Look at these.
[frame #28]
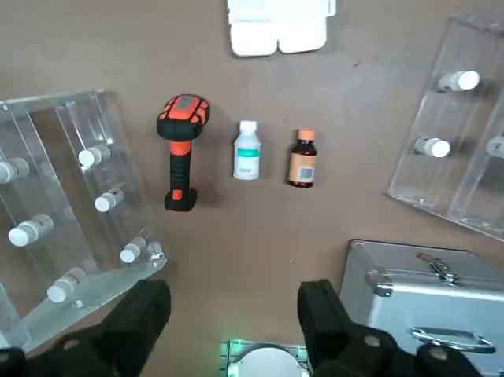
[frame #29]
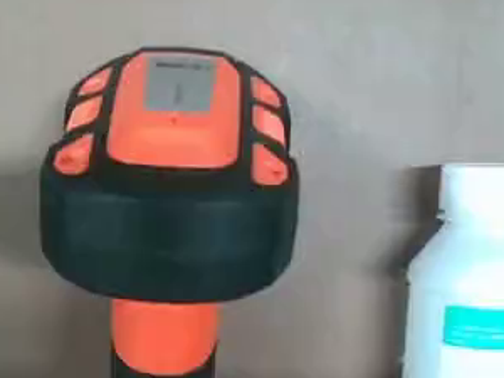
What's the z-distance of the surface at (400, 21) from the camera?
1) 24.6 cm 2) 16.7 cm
1) 24.6 cm
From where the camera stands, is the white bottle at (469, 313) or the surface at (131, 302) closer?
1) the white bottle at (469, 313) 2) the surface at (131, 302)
2) the surface at (131, 302)
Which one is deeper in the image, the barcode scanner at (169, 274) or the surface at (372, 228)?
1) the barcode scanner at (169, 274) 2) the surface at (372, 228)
2) the surface at (372, 228)
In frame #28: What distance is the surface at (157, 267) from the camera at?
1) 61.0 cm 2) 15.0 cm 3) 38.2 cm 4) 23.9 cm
1) 61.0 cm
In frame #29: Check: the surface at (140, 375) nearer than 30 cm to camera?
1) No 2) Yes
2) Yes
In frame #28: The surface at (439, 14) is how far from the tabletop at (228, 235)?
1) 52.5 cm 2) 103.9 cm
1) 52.5 cm
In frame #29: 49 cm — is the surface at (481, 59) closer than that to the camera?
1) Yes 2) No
1) Yes
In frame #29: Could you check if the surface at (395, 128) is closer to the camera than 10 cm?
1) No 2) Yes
1) No
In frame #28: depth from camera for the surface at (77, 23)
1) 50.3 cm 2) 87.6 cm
1) 50.3 cm
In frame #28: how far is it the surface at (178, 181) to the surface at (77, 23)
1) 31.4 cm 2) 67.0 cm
1) 31.4 cm
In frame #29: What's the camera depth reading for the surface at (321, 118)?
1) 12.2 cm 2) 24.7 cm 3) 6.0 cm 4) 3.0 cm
2) 24.7 cm
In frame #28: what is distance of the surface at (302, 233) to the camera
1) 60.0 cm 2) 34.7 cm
1) 60.0 cm
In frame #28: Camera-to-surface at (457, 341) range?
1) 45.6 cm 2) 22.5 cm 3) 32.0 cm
1) 45.6 cm
